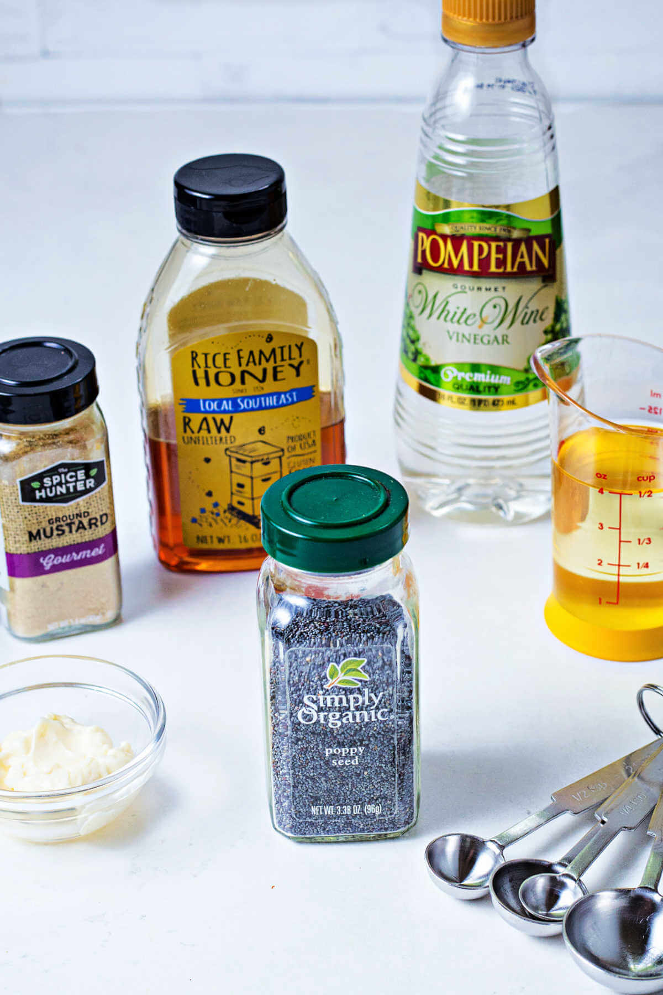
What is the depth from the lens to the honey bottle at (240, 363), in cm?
94.6
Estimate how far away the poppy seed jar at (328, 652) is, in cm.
82.6
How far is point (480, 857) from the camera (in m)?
0.839
